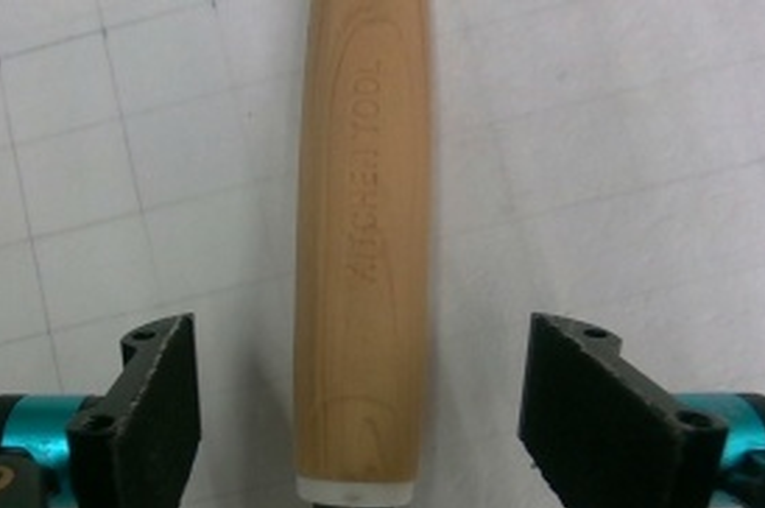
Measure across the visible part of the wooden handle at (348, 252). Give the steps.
True span ≈ 2.0 cm
Endpoints: (300, 252), (426, 254)
Span in the image = √((426 − 300)² + (254 − 252)²) = 126 px
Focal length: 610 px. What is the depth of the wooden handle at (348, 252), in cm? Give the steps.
Depth = focal length × true span / span in the image = 610 × 2.0 / 126 = 9.7 cm
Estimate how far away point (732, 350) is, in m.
0.11
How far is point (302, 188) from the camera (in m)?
0.10
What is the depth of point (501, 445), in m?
0.12
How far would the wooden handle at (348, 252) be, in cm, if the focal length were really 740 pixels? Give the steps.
Depth = focal length × true span / span in the image = 740 × 2.0 / 126 = 11.7 cm
